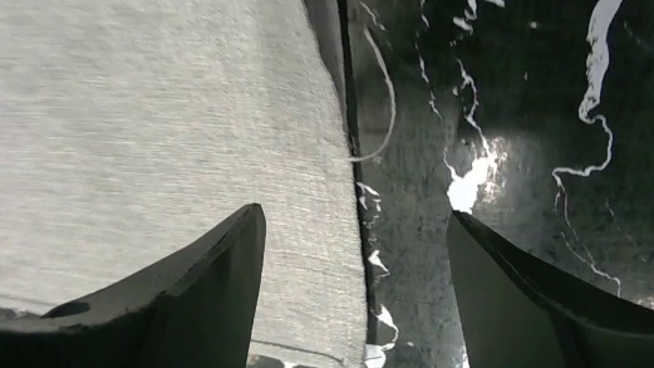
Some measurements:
> What's the left-right separation from the fingertips to the cloth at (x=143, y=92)?
82mm left
> What is the depth gap between the gripper fingertips and the cloth, along the approach direction only?
64mm
